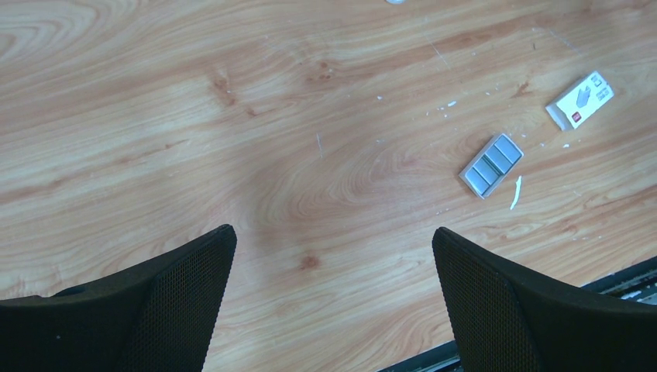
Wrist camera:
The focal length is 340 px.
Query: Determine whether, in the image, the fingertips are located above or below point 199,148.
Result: Below
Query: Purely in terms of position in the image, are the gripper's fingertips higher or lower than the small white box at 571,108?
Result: Lower
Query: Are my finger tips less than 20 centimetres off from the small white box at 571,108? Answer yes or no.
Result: No
